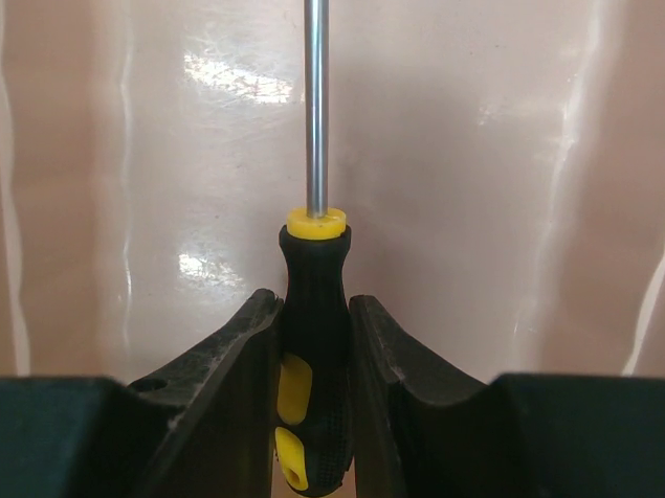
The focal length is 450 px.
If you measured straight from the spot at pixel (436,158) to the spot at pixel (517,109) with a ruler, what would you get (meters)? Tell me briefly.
That's roughly 0.031 m.
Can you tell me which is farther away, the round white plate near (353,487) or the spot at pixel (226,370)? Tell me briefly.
I can't answer that: there isn't a round white plate in the photo.
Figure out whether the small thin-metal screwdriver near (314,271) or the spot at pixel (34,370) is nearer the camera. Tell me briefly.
The small thin-metal screwdriver near (314,271) is nearer.
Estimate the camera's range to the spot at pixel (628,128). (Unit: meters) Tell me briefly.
0.148 m.
